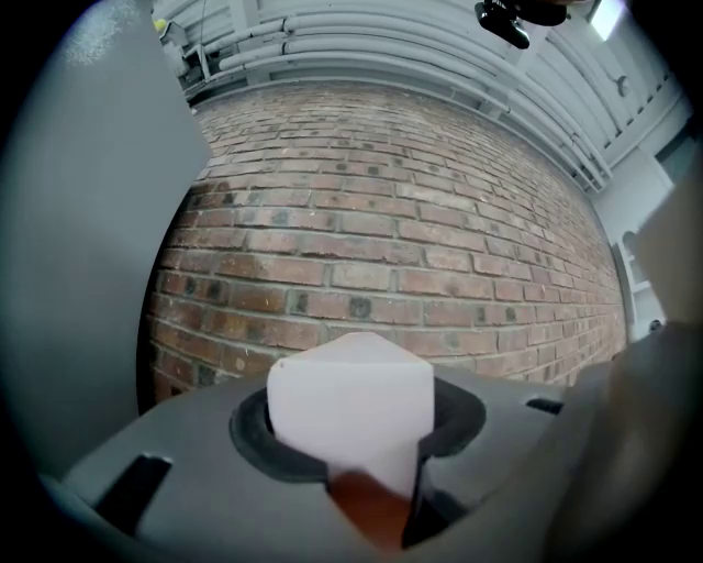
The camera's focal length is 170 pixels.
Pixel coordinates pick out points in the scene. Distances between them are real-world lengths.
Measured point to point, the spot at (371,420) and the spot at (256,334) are 0.266 m apart.
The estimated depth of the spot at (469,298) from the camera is 0.305 m.
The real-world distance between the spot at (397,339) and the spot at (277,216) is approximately 0.346 m.
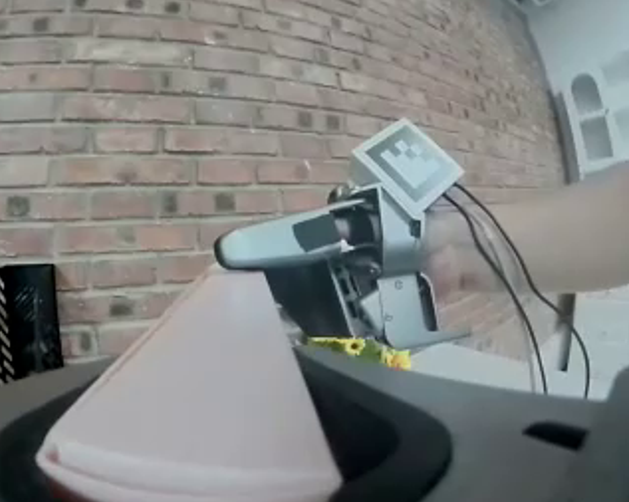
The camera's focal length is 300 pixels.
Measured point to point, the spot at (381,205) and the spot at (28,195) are 0.499 m apart.
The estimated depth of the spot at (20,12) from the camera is 0.258 m.
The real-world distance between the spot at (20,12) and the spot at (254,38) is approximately 0.490 m.
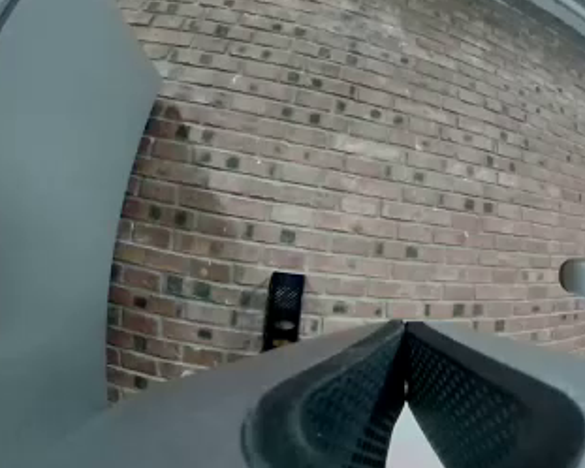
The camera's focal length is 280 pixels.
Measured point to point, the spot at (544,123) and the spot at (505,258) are 0.641 m apart.
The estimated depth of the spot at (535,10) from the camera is 0.817 m.
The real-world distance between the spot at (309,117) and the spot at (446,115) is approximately 0.471 m.
